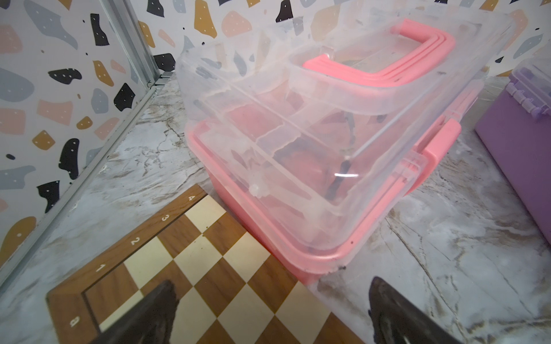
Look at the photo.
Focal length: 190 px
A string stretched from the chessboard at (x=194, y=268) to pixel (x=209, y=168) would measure 0.068 m.
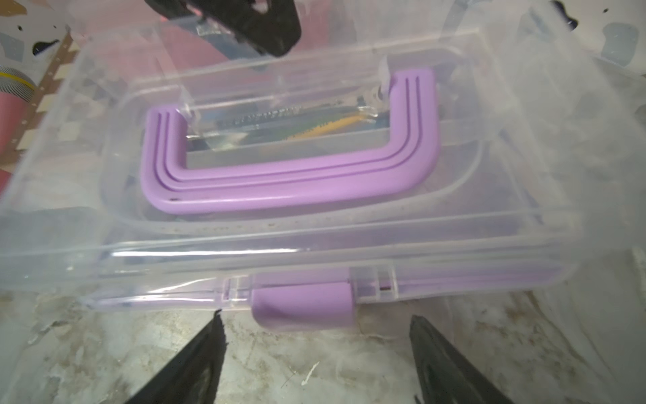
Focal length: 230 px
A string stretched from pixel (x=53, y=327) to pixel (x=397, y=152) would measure 0.320 m.
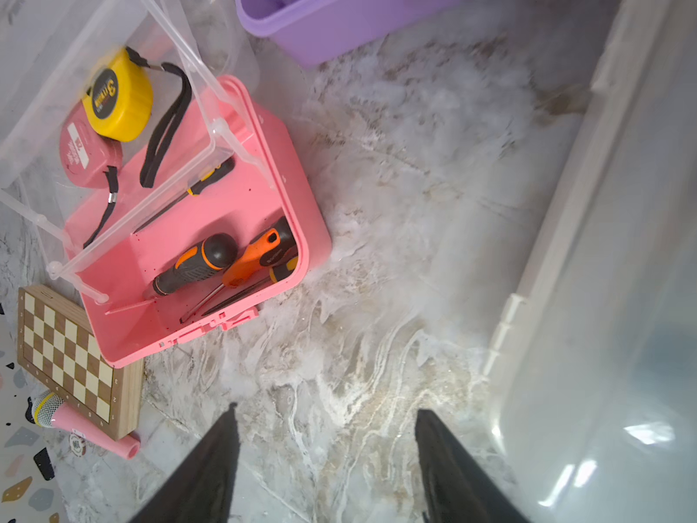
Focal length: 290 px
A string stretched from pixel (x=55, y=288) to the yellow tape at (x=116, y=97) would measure 0.394 m.
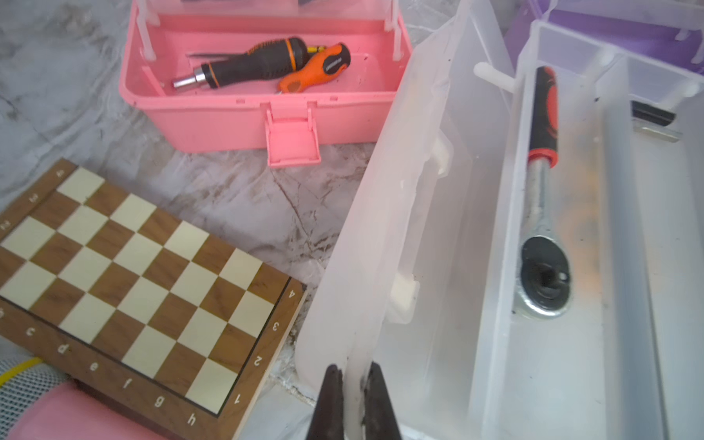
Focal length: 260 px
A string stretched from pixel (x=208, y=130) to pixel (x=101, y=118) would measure 0.130 m.
